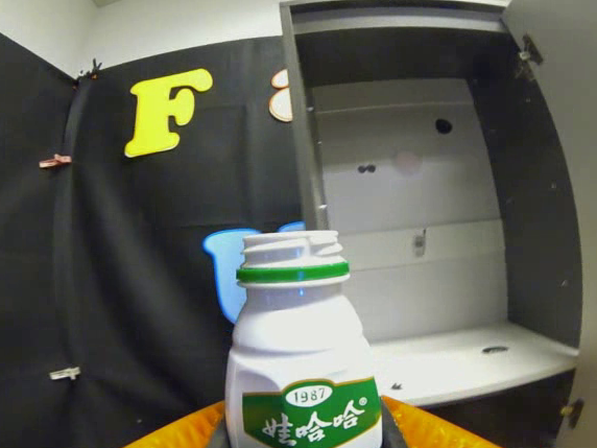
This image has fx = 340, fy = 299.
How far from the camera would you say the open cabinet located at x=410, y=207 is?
Roughly 648 millimetres.

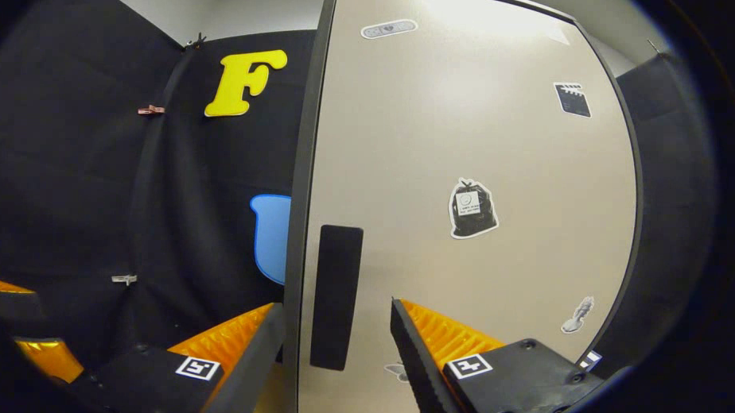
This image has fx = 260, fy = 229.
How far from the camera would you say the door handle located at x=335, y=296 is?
Roughly 170 millimetres.

